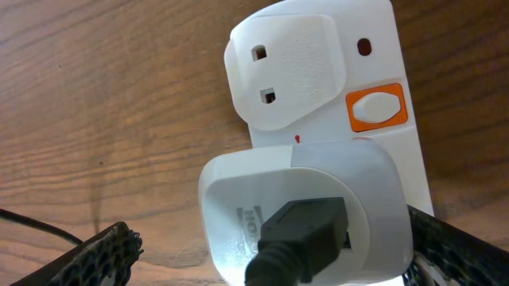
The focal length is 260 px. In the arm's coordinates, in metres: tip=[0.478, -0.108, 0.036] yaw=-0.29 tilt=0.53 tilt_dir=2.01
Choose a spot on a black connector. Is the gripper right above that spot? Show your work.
Black connector: pixel (303, 239)
Where the gripper would land: (251, 236)
Error right in the picture ≈ 0.027 m
Error up in the picture ≈ 0.018 m
Picture right, in the arm's axes = (cos(yaw), sin(yaw)) = (cos(-0.29), sin(-0.29)) = (0.958, -0.286)
Picture up, in the arm's axes = (-sin(yaw), cos(yaw)) = (0.286, 0.958)
Move = error right * picture right + error up * picture up = 0.027 * (0.958, -0.286) + 0.018 * (0.286, 0.958) = (0.031, 0.010) m
Target = tip + move = (0.478, -0.108) + (0.031, 0.010) = (0.509, -0.098) m
Distance to move = sqrt(0.031^2 + 0.010^2) = 0.033 m
Lined up (within 0.02 m)? 0.033 >= 0.02, so no
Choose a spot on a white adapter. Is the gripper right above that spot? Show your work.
White adapter: pixel (313, 59)
Where the gripper would land: (251, 236)
Error right in the picture ≈ 0.020 m
Error up in the picture ≈ 0.066 m
Picture right, in the arm's axes = (cos(yaw), sin(yaw)) = (cos(-0.29), sin(-0.29)) = (0.958, -0.286)
Picture up, in the arm's axes = (-sin(yaw), cos(yaw)) = (0.286, 0.958)
Move = error right * picture right + error up * picture up = 0.020 * (0.958, -0.286) + 0.066 * (0.286, 0.958) = (0.038, 0.058) m
Target = tip + move = (0.478, -0.108) + (0.038, 0.058) = (0.516, -0.050) m
Distance to move = sqrt(0.038^2 + 0.058^2) = 0.069 m
Lined up (within 0.02 m)? 0.069 >= 0.02, so no
